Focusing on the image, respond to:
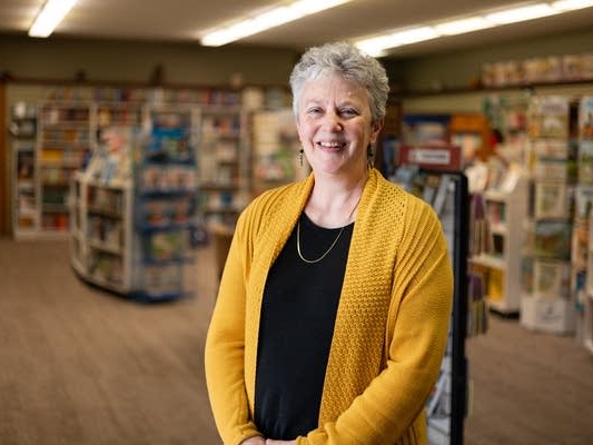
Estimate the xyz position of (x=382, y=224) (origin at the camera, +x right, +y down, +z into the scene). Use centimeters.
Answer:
(21, 0, 209)

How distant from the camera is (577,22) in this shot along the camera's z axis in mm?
11960

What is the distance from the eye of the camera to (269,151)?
12639mm

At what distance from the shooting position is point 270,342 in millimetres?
2144

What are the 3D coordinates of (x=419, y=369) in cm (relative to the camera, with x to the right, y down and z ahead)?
(29, 34, 201)

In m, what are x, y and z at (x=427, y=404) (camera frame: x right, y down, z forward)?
(0.67, 0.93, 4.39)

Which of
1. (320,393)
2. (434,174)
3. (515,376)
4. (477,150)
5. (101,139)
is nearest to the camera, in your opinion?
(320,393)

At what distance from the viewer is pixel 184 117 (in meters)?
15.3

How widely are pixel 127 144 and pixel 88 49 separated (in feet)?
20.8

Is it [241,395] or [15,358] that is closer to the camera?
[241,395]

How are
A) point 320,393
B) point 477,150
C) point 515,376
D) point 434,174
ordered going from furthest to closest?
point 477,150
point 515,376
point 434,174
point 320,393

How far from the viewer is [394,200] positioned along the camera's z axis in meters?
2.13

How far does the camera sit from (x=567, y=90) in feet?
43.4

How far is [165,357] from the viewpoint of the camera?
7.13 meters

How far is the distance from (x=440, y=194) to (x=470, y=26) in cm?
811

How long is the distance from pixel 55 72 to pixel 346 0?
7552 mm

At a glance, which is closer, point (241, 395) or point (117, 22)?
point (241, 395)

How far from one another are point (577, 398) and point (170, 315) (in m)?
4.25

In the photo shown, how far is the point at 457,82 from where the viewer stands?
16.5 metres

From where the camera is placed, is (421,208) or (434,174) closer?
(421,208)

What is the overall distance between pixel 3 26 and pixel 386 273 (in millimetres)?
12466

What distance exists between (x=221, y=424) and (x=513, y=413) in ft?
13.1

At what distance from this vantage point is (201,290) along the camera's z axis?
1017cm
